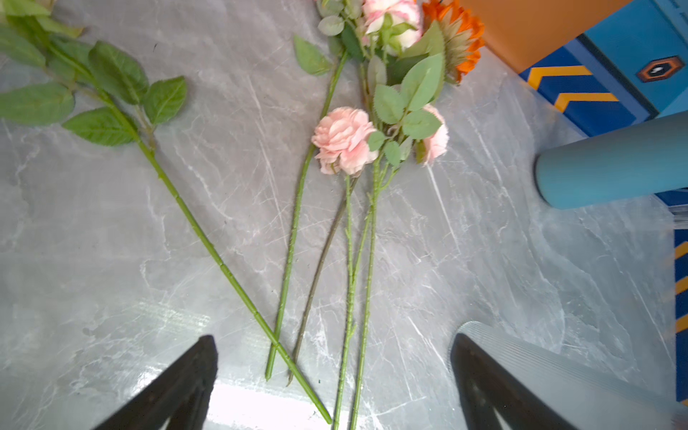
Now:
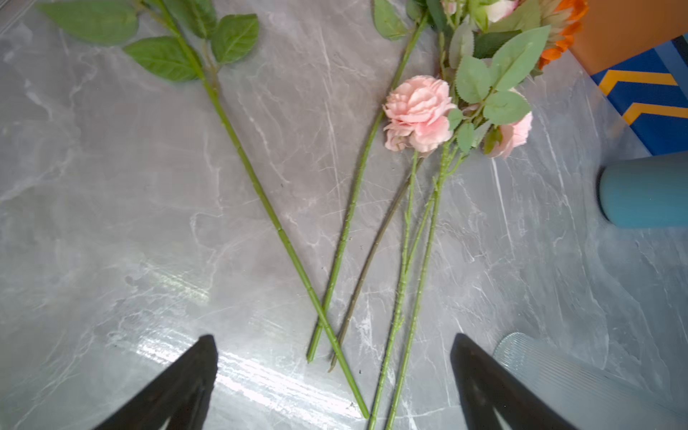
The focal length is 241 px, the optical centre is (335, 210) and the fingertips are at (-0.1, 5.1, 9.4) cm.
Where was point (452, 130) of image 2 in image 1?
[377, 150]
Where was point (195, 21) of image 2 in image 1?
[127, 90]
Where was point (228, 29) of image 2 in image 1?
[157, 94]
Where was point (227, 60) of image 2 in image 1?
[159, 121]
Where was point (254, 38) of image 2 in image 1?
[182, 99]
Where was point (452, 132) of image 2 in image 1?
[378, 152]
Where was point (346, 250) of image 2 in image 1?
[293, 271]
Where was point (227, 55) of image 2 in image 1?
[158, 116]
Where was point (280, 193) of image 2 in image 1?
[225, 230]
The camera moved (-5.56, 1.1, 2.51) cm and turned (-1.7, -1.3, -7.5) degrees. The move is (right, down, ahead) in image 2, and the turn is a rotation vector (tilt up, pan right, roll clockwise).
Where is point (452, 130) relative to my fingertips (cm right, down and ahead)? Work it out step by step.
In image 1: (377, 150)
Lens distortion: small
Corrected for the turn = (377, 150) rotated by (1.7, 1.3, 7.5) degrees = (391, 149)
Parallax in x = 391 - 452 = -61 px
Pixels from centre = 391 - 335 = 56 px
Depth = (focal length * move right - pixels from centre * move ahead) / parallax = (241 * (-5.56) - 56 * 2.51) / (-61) = (-1339.96 - 140.56) / (-61) = -1480.52 / (-61) = 24.3 cm
Right of the camera ~ 11.8 cm
Down from the camera ~ -7.6 cm
From the fingertips = (right, down, depth) - fingertips = (11.8, -7.6, 24.3) - (-0.1, 5.1, 9.4) = (11.9, -12.7, 14.9) cm
Between the fingers? no
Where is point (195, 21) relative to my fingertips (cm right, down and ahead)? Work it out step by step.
In image 1: (127, 90)
Lens distortion: small
Corrected for the turn = (127, 90) rotated by (1.7, 1.3, 7.5) degrees = (151, 57)
Parallax in x = 151 - 195 = -44 px
Pixels from centre = 151 - 335 = -184 px
Depth = (focal length * move right - pixels from centre * move ahead) / parallax = (241 * (-5.56) - (-184) * 2.51) / (-44) = (-1339.96 - (-461.84)) / (-44) = -878.12 / (-44) = 20.0 cm
Right of the camera ~ -11.6 cm
Down from the camera ~ -14.7 cm
From the fingertips = (right, down, depth) - fingertips = (-11.6, -14.7, 20.0) - (-0.1, 5.1, 9.4) = (-11.5, -19.8, 10.6) cm
Between the fingers? no
